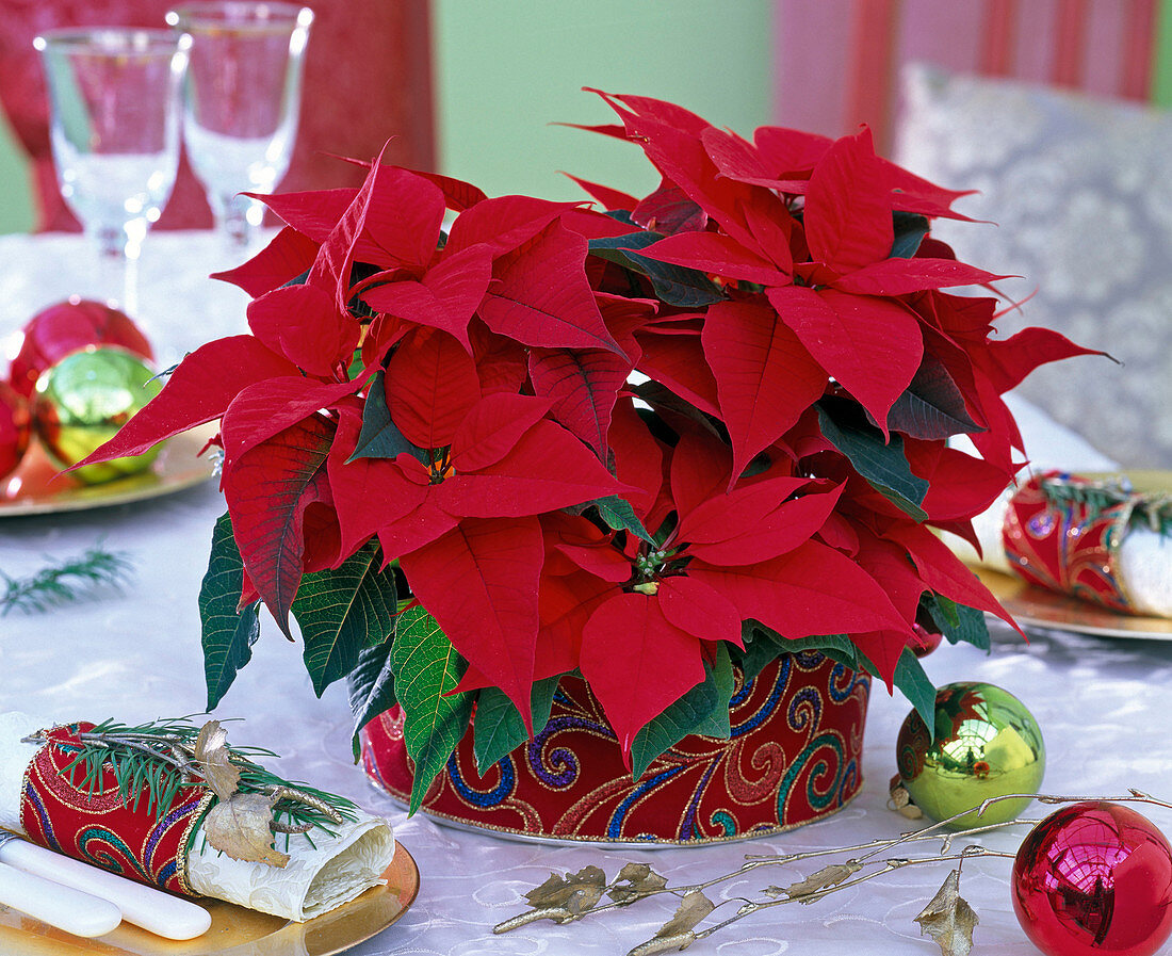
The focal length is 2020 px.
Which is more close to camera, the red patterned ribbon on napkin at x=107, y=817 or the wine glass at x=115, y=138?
the red patterned ribbon on napkin
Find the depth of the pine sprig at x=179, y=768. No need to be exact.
671 mm
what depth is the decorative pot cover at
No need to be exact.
727 mm
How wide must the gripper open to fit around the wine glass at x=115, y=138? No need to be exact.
83 mm
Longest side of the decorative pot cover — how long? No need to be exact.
178 mm
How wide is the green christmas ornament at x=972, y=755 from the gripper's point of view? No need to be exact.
55 mm
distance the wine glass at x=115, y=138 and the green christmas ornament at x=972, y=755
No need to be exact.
801 mm
